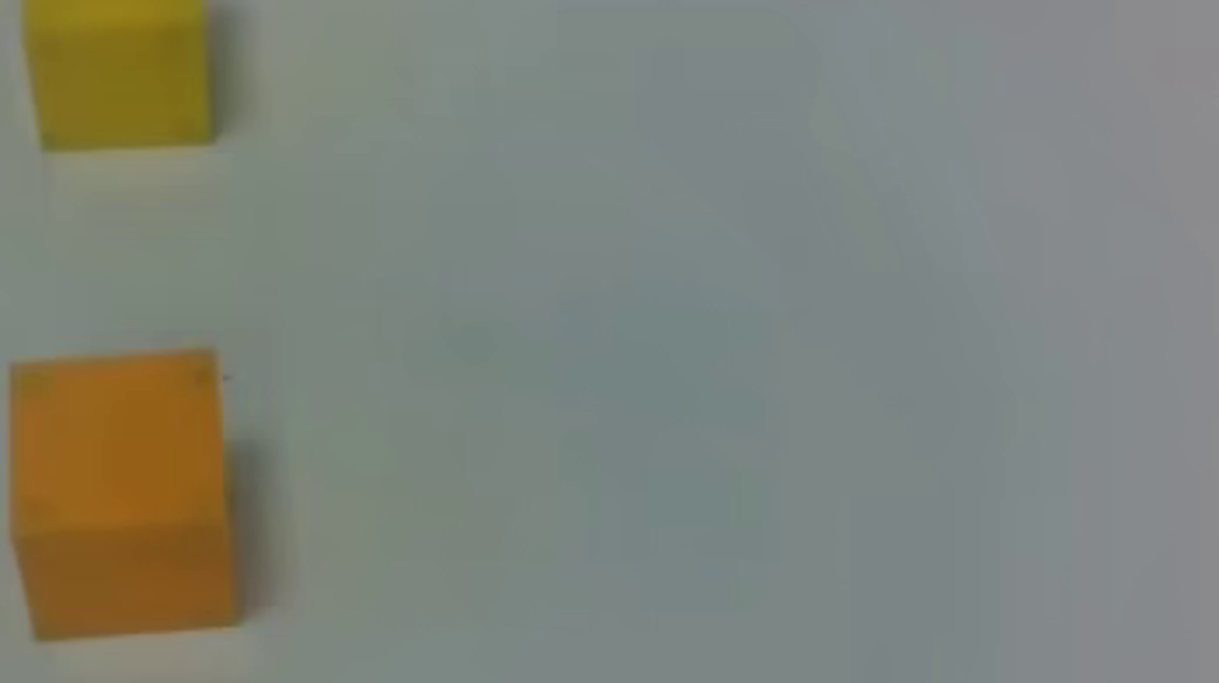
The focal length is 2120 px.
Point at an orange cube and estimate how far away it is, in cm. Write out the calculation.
Pixel: (120, 527)
Edge pixels: (110, 360), (130, 631)
Size in the image = sqrt((130 - 110)**2 + (631 - 360)**2) = 272 px
Actual size ~ 5.3 cm
Distance = focal length * actual size / size in the image = 2120 * 5.3 / 272 = 41.3 cm
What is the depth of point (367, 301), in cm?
47.3
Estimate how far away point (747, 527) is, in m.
0.44
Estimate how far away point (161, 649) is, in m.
0.41
